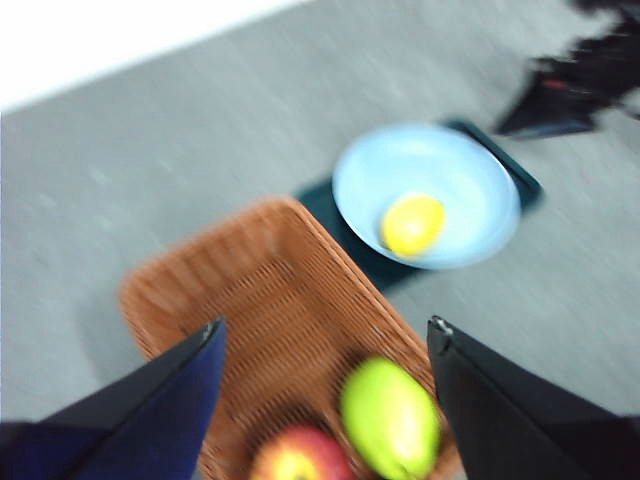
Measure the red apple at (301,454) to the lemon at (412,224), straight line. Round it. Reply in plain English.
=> Straight line: 0.25 metres.
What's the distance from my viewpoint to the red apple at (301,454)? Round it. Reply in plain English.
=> Close to 0.32 metres.
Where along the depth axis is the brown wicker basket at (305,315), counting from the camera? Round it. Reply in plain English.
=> It's roughly 0.46 metres from the lens.
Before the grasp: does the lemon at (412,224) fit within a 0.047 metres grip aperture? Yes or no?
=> no
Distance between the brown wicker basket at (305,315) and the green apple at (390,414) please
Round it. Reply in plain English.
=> Straight line: 0.15 metres.
